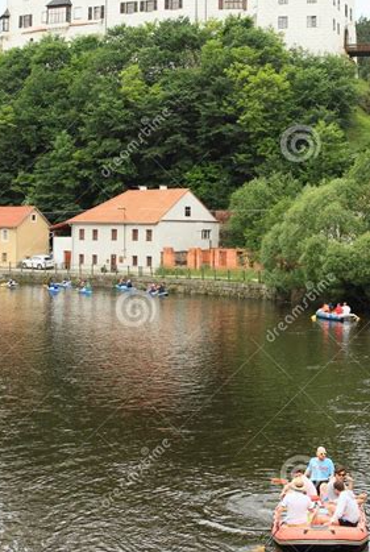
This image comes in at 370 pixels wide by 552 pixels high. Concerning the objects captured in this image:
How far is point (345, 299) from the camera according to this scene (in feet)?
189

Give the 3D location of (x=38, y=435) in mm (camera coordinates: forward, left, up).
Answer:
(25580, 4178, -4557)

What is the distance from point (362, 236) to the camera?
55.5 m

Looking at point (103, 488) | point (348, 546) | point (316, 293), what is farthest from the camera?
point (316, 293)

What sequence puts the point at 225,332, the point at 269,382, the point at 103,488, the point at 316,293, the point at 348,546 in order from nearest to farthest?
the point at 348,546, the point at 103,488, the point at 269,382, the point at 225,332, the point at 316,293

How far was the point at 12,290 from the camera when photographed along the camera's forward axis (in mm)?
73274

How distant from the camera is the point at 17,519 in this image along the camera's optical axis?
19023 mm

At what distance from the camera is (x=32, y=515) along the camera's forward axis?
756 inches

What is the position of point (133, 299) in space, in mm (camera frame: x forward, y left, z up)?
(65951, 3821, -1762)

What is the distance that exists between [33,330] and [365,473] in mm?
28242

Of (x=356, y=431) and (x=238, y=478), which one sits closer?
(x=238, y=478)

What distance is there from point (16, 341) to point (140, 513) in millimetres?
24711

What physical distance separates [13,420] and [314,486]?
1172cm

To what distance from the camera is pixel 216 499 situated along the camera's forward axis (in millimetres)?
19981

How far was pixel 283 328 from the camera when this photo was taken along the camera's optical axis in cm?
4824

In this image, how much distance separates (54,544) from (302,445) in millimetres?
8925

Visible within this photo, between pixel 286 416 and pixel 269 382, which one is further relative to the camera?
pixel 269 382

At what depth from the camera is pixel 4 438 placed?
25302 mm

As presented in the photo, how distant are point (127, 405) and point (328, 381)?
8167 mm

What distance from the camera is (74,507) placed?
1957 centimetres

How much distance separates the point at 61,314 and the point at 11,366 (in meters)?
19.0

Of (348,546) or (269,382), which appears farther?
(269,382)

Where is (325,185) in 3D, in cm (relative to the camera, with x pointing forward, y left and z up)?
(6334, -1024, 659)
